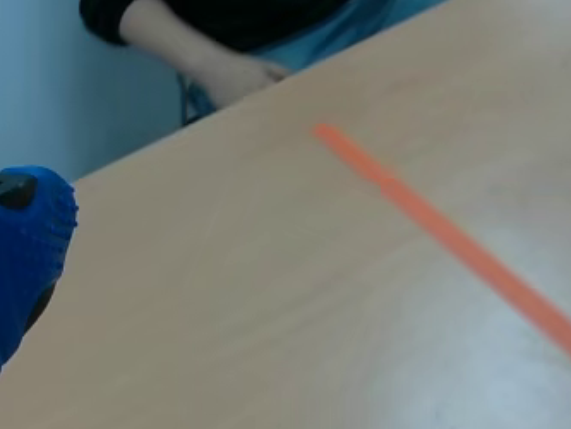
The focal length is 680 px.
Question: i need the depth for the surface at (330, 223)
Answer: 0.518 meters

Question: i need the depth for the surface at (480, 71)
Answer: 0.620 meters

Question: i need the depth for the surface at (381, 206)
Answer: 0.519 meters

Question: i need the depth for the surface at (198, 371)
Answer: 0.444 meters

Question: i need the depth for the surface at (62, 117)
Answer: 1.037 meters

